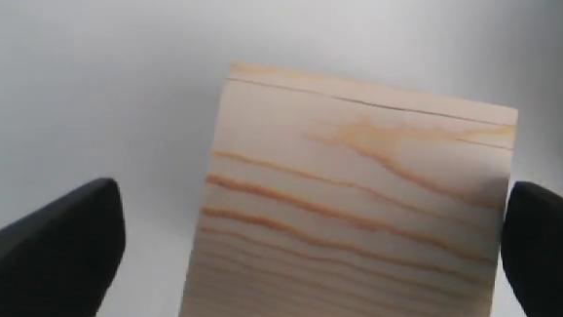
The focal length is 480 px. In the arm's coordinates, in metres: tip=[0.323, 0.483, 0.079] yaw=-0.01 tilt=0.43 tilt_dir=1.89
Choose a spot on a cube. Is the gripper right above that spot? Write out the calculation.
Cube: pixel (356, 213)
Going straight down, the gripper lands at: (313, 240)
Offset right in the image ≈ 0.011 m
Offset up in the image ≈ 0.008 m
Image right, in the arm's axes = (cos(yaw), sin(yaw)) = (cos(-0.01), sin(-0.01)) = (1.000, -0.010)
Image up, in the arm's axes = (-sin(yaw), cos(yaw)) = (0.010, 1.000)
Move = offset right × image right + offset up × image up = 0.011 × (1.000, -0.010) + 0.008 × (0.010, 1.000) = (0.011, 0.008) m
New position = tip + move = (0.323, 0.483) + (0.011, 0.008) = (0.334, 0.491) m
Length of the move = √(0.011² + 0.008²) = 0.014 m
Lined up (within 0.02 m)? 0.014 < 0.02, so yes
